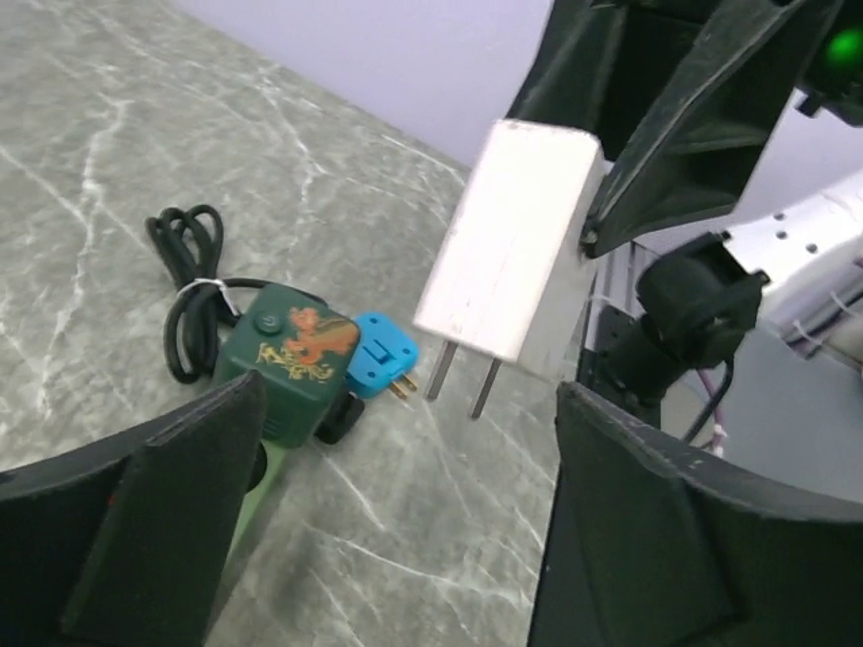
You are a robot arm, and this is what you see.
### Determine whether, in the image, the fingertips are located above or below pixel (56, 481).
The fingertips appear above pixel (56, 481) in the image.

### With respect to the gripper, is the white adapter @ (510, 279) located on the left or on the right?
Right, as far as I can tell.

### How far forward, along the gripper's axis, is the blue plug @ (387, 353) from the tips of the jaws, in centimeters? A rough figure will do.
Something like 16cm.

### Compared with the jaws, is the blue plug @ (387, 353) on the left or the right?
For the blue plug @ (387, 353), it's left.

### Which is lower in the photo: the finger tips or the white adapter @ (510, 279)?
In the photo, the finger tips appear lower than the white adapter @ (510, 279).

